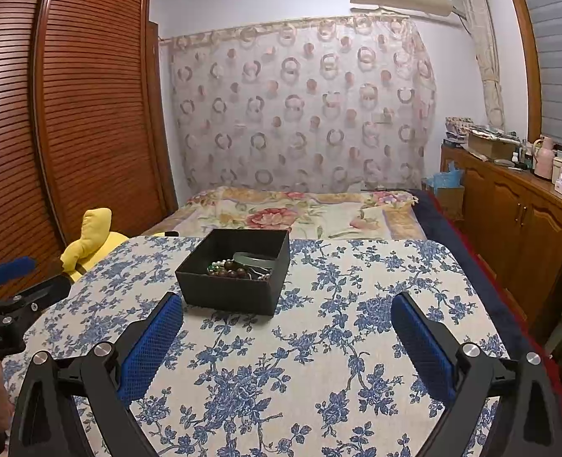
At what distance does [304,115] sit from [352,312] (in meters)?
1.971

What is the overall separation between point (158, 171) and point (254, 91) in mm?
1115

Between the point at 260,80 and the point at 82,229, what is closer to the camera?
the point at 82,229

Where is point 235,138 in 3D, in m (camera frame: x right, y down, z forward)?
(-0.400, -0.780, 2.132)

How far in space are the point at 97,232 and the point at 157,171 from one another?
81.0 centimetres

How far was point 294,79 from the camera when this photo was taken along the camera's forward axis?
185.2 centimetres

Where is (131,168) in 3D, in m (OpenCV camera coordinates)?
(-0.754, -0.299, 1.114)

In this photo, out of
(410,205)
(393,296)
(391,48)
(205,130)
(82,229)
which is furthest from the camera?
(205,130)

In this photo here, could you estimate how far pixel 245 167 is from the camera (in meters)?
2.234

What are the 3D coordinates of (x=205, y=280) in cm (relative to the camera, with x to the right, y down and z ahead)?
(-9.2, 6.4, 30.1)

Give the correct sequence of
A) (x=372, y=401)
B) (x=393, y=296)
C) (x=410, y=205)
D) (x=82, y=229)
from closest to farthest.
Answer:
(x=372, y=401), (x=393, y=296), (x=82, y=229), (x=410, y=205)

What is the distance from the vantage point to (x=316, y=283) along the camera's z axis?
36.0cm

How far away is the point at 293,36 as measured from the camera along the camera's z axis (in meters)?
1.685

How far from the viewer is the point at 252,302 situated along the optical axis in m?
0.302

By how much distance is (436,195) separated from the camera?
5.172 ft

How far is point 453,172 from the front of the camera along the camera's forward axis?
5.125 ft

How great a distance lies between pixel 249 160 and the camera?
7.213 ft

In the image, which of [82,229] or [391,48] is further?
[391,48]

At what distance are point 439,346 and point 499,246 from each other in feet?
5.378

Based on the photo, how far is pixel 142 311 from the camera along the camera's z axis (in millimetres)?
321

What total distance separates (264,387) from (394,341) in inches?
5.89

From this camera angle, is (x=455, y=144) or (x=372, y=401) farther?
(x=455, y=144)

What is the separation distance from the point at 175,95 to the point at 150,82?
994 mm
